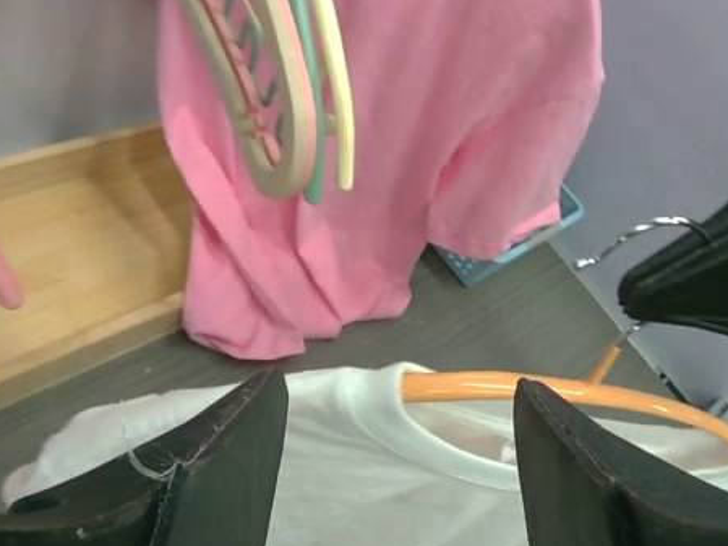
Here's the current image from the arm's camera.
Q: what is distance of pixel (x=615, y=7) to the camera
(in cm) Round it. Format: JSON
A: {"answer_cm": 82}
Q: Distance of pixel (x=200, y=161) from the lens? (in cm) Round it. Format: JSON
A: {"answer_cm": 69}
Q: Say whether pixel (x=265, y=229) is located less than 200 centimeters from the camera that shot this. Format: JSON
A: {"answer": true}
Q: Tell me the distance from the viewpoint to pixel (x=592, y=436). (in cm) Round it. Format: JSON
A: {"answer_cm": 10}
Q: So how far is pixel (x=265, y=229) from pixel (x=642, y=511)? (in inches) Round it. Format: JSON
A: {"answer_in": 27}
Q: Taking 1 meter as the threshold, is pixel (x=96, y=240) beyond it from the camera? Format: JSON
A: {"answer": false}
